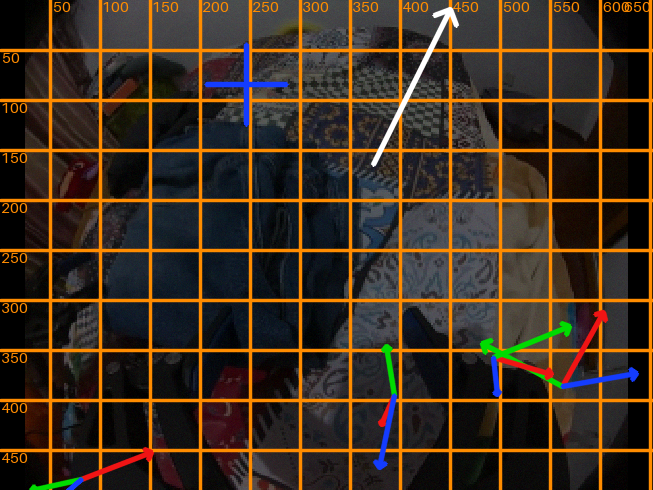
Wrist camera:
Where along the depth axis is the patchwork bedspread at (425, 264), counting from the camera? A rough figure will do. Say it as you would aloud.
seventeen centimetres
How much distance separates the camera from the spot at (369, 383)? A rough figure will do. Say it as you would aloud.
twelve centimetres
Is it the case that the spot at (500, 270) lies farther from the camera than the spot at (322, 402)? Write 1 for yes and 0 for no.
1
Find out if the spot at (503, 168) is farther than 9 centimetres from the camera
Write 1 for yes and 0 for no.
1
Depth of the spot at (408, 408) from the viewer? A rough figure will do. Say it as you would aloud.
ten centimetres
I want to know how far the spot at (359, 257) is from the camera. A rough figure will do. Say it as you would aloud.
twenty-one centimetres
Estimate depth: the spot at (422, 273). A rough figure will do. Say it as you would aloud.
sixteen centimetres
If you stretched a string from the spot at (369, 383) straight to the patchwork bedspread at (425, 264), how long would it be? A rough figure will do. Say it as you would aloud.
ten centimetres
